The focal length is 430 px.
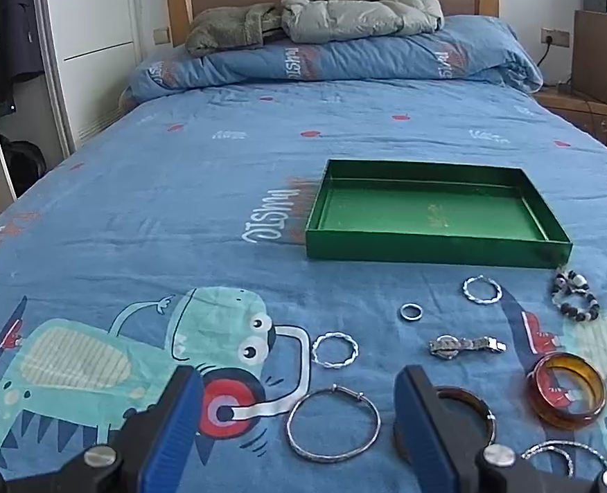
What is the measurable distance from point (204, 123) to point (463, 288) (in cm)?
82.9

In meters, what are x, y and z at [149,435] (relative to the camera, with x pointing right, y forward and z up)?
(-0.033, 0.081, -0.040)

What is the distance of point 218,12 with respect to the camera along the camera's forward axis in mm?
1489

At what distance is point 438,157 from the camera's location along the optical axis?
737 millimetres

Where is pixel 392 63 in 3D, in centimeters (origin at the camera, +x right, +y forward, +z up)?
(31.8, 140.4, 65.8)

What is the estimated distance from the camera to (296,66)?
4.684 feet

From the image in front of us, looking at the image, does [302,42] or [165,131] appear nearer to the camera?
[165,131]

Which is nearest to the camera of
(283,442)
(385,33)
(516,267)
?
(283,442)

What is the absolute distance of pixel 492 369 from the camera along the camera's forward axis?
1.056 feet

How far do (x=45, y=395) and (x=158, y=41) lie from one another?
2.08 m

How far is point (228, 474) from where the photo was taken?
0.27 m

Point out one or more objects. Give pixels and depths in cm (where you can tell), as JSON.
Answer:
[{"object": "amber bangle", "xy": [567, 399]}, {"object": "large silver bangle", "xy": [335, 424]}, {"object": "empty green tray", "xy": [432, 248], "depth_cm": 43.6}]

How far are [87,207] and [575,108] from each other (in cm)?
185.2

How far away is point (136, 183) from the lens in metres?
0.73

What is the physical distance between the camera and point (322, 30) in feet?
4.52

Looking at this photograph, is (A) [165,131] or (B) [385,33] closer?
(A) [165,131]

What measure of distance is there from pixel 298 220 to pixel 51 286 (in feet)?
1.10

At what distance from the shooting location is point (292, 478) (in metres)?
0.27
